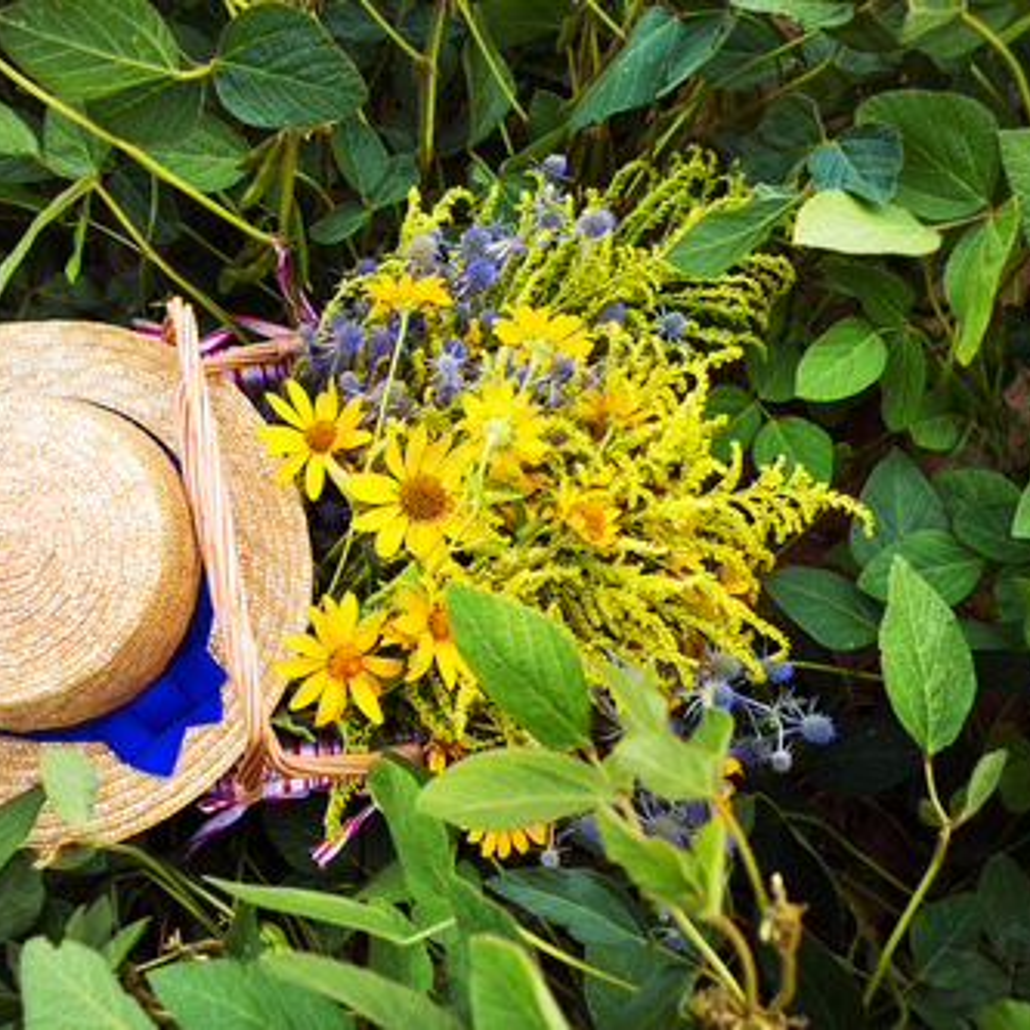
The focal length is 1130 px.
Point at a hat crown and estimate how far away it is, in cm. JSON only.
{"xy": [23, 561], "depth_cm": 61.2}
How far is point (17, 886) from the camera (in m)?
0.601
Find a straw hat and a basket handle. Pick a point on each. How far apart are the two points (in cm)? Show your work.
Straw hat: at (35, 558), depth: about 61.3 cm
Basket handle: at (221, 549), depth: about 59.2 cm
Offset across the image: about 10.5 cm
Depth offset = 61.3 - 59.2 = 2.1 cm
Straight-line distance = sqrt(offset across the image^2 + depth offset^2) = sqrt(10.5^2 + 2.1^2) = 10.7 cm
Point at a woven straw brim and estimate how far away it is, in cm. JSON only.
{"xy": [78, 378], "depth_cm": 72.8}
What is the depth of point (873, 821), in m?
0.882
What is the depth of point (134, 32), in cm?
53.7
